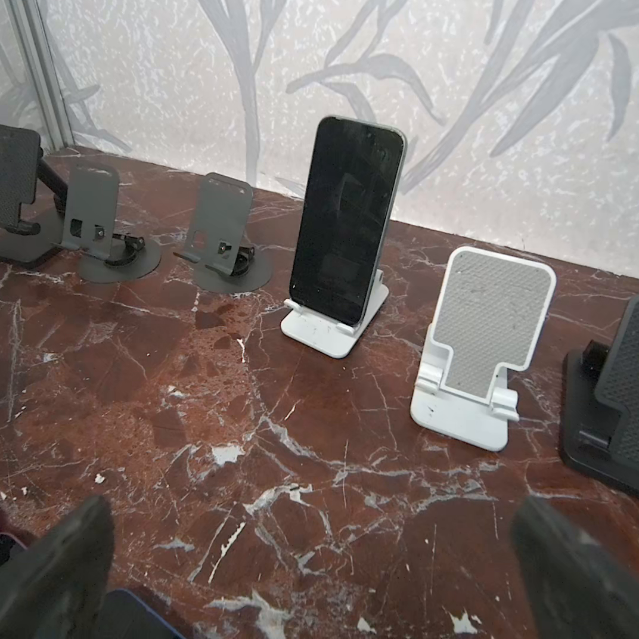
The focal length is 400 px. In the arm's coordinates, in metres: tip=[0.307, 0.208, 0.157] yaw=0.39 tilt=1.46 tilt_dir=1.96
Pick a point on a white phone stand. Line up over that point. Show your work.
White phone stand: at (483, 332)
Where the gripper would land: below the picture
Offset right in the picture ≈ 0.118 m
Offset up in the picture ≈ 0.162 m
Picture right, in the arm's axes = (cos(yaw), sin(yaw)) = (cos(0.39), sin(0.39)) = (0.925, 0.380)
Picture up, in the arm's axes = (-sin(yaw), cos(yaw)) = (-0.380, 0.925)
Move = offset right · picture right + offset up · picture up = 0.118 · (0.925, 0.380) + 0.162 · (-0.380, 0.925) = (0.048, 0.195) m
New position = tip + move = (0.307, 0.208) + (0.048, 0.195) = (0.355, 0.403) m
Distance to move = √(0.048² + 0.195²) = 0.201 m
Lined up before the move (within 0.02 m)? 0.201 ≥ 0.02, so no
